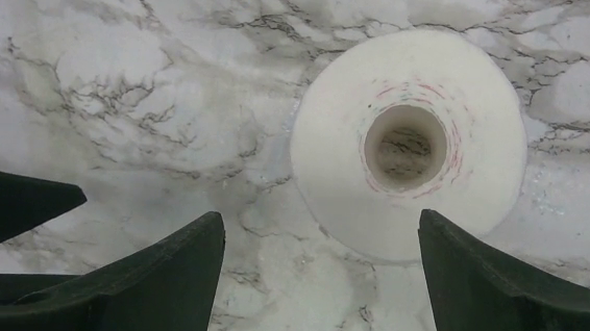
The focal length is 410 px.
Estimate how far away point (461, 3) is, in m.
0.299
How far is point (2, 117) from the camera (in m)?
0.359
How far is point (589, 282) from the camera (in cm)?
28.5
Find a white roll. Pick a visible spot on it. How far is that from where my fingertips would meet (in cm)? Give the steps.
Where the fingertips would meet: pixel (319, 220), depth ≈ 14.9 cm
White roll: pixel (445, 154), depth ≈ 19.2 cm
Ahead = object depth - fingertip depth = 19.2 - 14.9 = 4.3 cm
Right of the fingertips ≈ 5.7 cm
Down from the fingertips ≈ -2.5 cm
Distance = √(ahead² + right² + down²) = √(4.3² + 5.7² + (-2.5)²) = 7.6 cm
